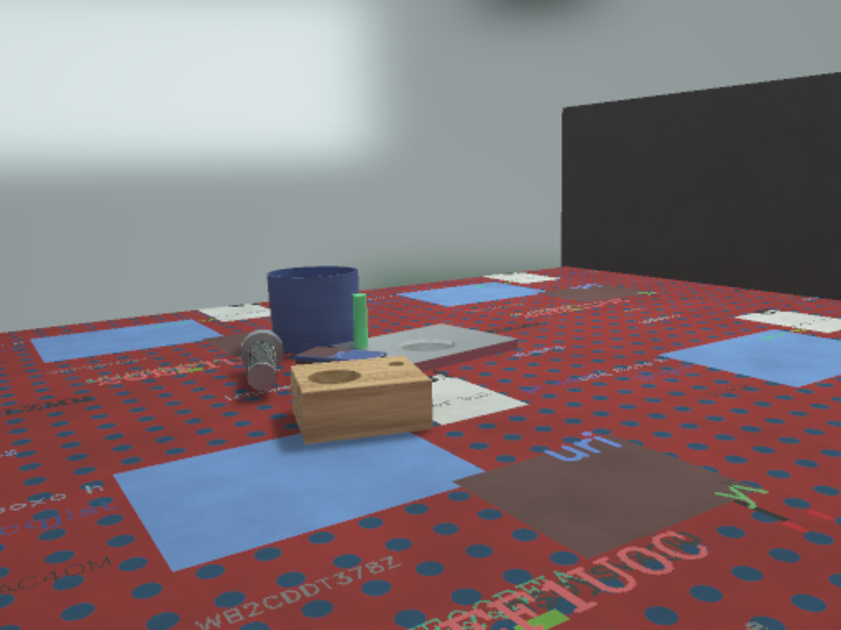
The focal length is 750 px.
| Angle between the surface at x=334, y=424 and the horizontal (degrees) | 90 |
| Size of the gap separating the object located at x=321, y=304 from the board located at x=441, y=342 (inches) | 0.3 |
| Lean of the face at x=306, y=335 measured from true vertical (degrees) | 5 |
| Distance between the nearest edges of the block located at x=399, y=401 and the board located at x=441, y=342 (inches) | 2.1 |
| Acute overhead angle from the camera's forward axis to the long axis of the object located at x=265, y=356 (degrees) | 11 |
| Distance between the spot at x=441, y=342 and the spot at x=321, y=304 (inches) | 4.0 |
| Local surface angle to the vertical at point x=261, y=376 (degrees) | 0 |
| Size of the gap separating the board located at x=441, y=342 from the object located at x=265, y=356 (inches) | 1.8 |
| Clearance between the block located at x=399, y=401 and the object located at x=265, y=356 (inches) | 1.2 |
